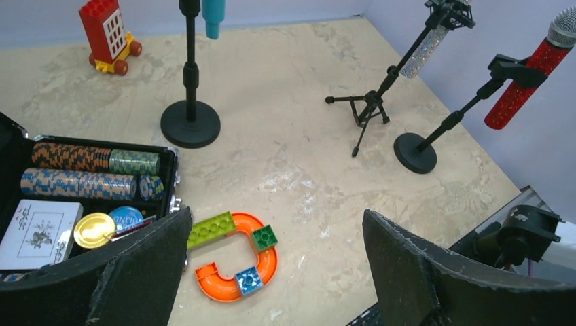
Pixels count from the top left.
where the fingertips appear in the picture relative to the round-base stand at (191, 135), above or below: below
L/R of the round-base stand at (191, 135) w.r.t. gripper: left
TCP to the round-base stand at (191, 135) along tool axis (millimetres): 317
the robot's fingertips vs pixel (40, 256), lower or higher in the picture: higher
